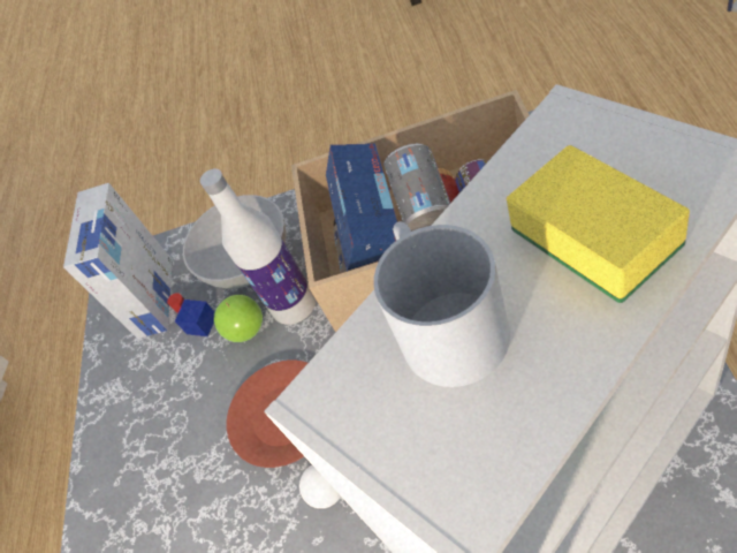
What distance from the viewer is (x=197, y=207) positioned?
260.2cm

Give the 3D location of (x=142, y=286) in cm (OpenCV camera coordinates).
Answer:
(-36.4, 1.6, 112.3)

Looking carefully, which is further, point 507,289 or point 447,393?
point 507,289

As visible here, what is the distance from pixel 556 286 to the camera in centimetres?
52.6

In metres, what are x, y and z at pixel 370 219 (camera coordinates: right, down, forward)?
(0.002, -0.081, 0.997)

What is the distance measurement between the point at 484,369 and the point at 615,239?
129 mm

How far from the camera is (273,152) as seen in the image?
2.667 meters

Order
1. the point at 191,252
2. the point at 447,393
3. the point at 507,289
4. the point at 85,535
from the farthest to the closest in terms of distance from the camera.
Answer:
the point at 191,252 → the point at 85,535 → the point at 507,289 → the point at 447,393

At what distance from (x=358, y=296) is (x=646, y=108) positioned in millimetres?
1666

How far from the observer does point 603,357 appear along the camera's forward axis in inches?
19.00

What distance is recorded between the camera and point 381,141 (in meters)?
1.127

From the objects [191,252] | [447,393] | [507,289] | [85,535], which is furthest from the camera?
[191,252]

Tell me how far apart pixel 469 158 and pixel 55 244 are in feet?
6.733

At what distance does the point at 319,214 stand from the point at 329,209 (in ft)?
0.069

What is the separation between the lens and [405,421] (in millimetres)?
496

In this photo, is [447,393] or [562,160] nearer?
[447,393]

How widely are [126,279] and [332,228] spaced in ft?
1.135

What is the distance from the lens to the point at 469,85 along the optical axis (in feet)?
8.472

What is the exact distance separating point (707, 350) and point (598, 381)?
34.3cm

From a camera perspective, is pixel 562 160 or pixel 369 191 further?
pixel 369 191

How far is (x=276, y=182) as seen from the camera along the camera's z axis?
2563mm

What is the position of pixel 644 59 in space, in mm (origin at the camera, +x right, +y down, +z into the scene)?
(953, -750, 2414)

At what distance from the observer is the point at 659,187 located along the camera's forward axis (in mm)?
553
